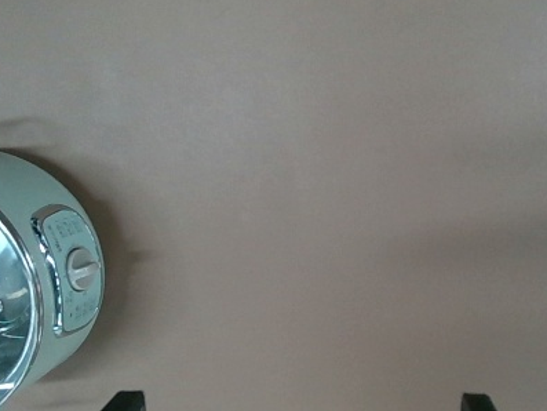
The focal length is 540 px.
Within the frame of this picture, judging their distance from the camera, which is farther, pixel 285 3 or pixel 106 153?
pixel 106 153

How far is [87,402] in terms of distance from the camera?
0.634 m

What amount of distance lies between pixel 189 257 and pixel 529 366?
1.282 feet

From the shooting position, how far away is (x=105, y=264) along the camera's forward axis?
0.607m

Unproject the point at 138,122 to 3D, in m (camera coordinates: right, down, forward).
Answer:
(-0.139, -0.087, 0.580)

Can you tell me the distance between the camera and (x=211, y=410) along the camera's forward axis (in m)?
0.613

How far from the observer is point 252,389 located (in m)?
0.602

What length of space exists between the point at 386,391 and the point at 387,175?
23.9 cm

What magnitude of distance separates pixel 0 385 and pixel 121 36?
35.5 cm

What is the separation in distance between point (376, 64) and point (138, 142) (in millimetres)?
261

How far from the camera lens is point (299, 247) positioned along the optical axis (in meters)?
0.572

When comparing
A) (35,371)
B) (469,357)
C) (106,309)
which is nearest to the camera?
(35,371)

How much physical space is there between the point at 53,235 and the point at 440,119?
38.7 cm

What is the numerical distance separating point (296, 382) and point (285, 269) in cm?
13.0

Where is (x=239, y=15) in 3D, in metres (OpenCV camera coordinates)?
(-0.033, -0.191, 0.550)

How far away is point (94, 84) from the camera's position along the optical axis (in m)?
0.582

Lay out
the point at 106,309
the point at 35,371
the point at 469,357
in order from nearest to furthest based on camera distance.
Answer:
the point at 35,371, the point at 469,357, the point at 106,309

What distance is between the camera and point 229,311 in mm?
593

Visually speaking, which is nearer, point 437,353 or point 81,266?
point 81,266

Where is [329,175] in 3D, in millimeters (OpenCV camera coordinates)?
(60, -31, 557)

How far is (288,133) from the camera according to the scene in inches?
21.97

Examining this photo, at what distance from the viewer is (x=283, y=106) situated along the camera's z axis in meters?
0.555
